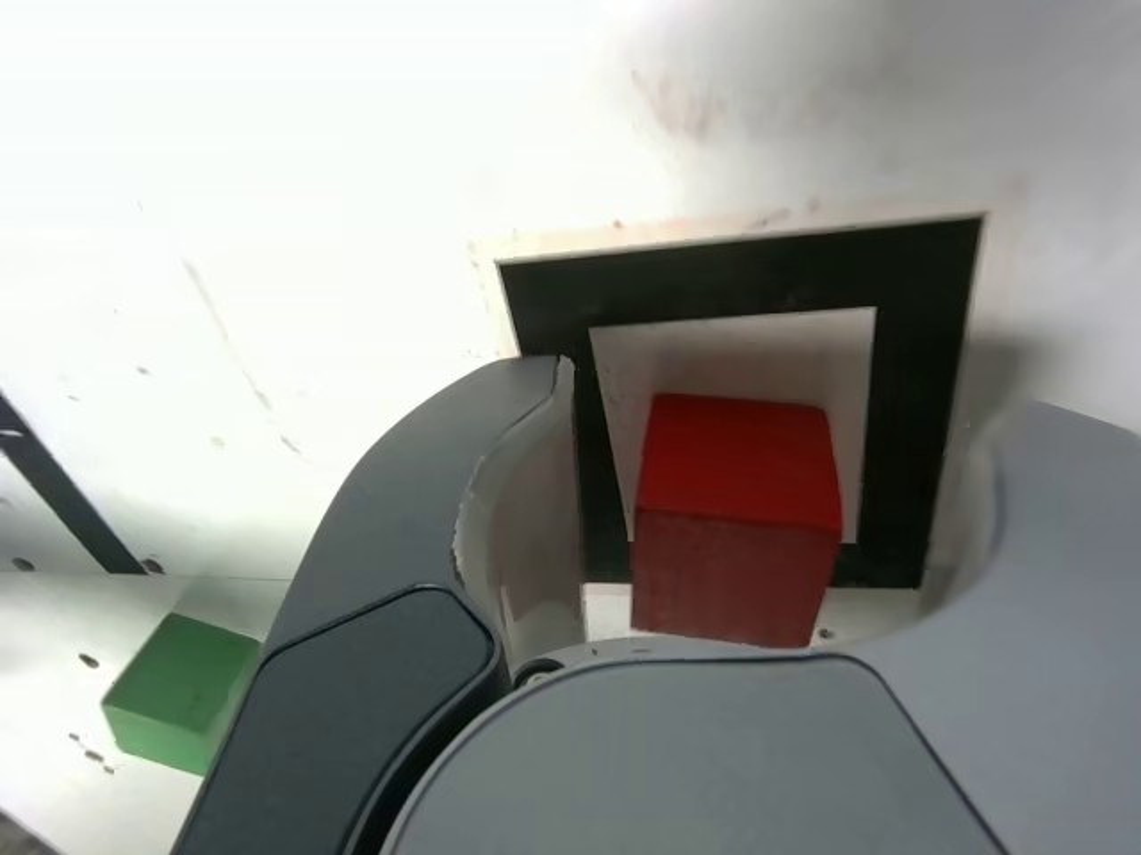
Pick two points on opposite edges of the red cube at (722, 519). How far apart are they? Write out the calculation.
Physical span ~ 3.8 cm
Edges: (637, 512), (840, 530)
Apparent span = sqrt((840 - 637)**2 + (530 - 512)**2) = 204 px
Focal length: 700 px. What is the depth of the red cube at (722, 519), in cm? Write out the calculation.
Depth = focal length * physical span / apparent span = 700 * 3.8 / 204 = 13.0 cm
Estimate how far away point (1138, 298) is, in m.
0.133
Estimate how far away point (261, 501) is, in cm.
22.2
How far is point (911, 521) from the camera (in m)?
0.177
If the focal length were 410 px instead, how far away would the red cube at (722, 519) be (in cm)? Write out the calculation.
Depth = focal length * physical span / apparent span = 410 * 3.8 / 204 = 7.6 cm
